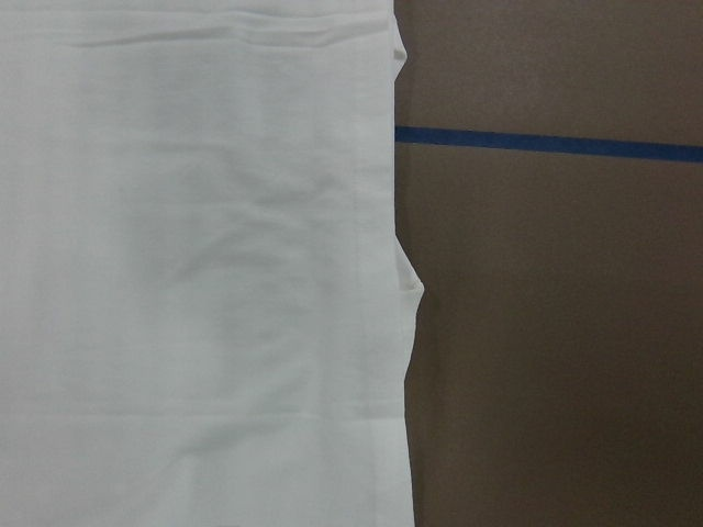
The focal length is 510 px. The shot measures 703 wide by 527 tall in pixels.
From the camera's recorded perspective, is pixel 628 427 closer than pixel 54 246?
Yes

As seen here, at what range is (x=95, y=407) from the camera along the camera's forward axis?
29.5 centimetres

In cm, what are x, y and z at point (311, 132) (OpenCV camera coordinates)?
(-2.5, -7.9, 30.8)

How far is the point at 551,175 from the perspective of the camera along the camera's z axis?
30.4 cm

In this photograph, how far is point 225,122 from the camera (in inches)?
12.22

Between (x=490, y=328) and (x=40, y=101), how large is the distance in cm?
31.0

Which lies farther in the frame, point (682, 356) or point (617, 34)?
point (617, 34)

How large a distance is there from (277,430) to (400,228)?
5.40 inches

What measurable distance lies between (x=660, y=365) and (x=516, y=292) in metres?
0.091

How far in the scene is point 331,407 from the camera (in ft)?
0.951

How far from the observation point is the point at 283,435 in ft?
0.950

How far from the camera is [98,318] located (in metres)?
0.301

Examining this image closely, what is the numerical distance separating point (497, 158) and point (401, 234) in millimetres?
74

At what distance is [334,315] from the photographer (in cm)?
29.5

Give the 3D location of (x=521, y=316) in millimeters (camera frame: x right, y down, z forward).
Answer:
(98, 32, 296)

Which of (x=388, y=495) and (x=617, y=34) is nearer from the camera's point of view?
(x=388, y=495)

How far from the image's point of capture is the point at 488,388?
0.292m

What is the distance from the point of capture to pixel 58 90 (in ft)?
1.042

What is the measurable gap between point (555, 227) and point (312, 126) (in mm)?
157

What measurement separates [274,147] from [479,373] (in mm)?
181

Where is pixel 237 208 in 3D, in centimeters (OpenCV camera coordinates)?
(-6.9, -3.2, 30.4)
